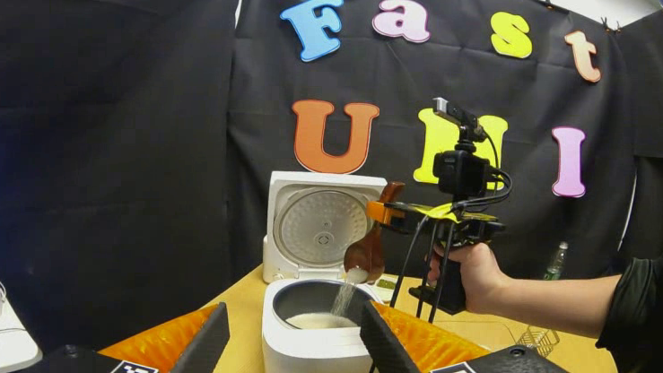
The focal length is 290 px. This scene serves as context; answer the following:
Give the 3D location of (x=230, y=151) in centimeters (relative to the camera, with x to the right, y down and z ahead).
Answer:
(-38.0, -14.8, 102.0)

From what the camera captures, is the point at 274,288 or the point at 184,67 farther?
the point at 184,67

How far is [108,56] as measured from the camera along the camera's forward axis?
515 mm

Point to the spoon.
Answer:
(370, 255)

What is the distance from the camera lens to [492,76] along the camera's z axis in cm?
83.5

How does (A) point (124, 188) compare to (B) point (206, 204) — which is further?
(B) point (206, 204)

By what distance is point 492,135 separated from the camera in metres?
0.87

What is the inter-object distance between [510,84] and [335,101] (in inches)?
25.76

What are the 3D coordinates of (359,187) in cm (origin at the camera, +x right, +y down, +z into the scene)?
(5.0, 0.3, 51.2)

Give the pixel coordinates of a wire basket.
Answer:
[538,339]

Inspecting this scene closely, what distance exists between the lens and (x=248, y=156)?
101.8 centimetres

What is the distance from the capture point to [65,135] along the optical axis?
466mm

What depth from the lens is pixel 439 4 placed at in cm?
83.1

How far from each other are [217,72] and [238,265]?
0.86 metres

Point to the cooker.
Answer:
(317, 345)

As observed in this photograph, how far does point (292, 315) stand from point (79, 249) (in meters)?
0.61

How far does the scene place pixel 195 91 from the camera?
830 millimetres

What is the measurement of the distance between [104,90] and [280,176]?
1.914 feet

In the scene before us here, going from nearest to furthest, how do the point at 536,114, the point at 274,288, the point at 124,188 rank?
the point at 274,288
the point at 124,188
the point at 536,114

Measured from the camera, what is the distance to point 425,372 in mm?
77
